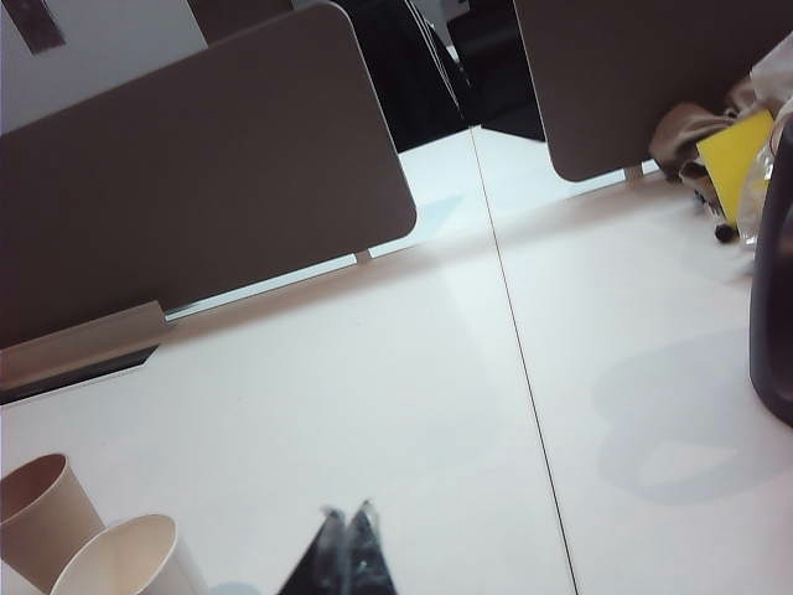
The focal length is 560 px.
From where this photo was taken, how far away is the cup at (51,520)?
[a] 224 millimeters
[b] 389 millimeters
b
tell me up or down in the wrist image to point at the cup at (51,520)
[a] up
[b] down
b
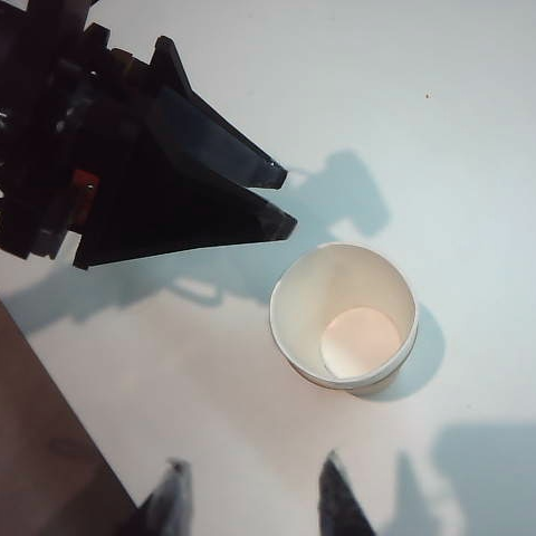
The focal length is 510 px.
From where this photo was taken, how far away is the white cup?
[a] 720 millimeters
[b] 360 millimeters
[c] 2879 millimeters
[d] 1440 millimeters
b
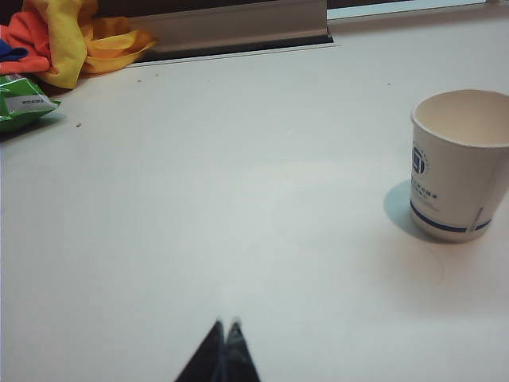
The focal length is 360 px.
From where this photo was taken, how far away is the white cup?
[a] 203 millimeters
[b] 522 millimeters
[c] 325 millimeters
a
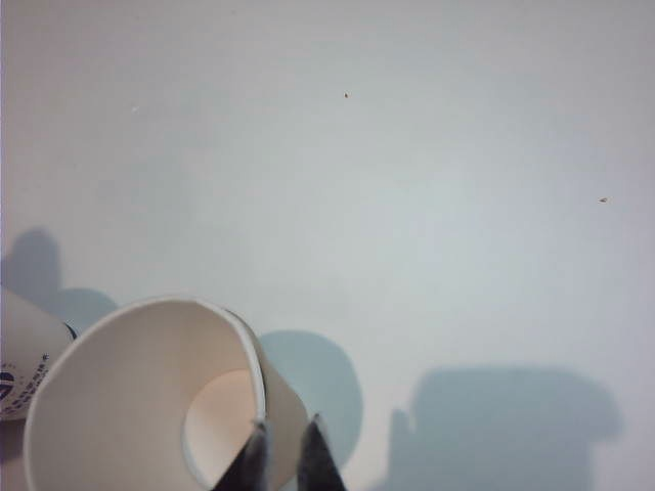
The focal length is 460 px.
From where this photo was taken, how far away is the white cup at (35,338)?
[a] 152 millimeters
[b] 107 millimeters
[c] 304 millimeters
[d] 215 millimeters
d
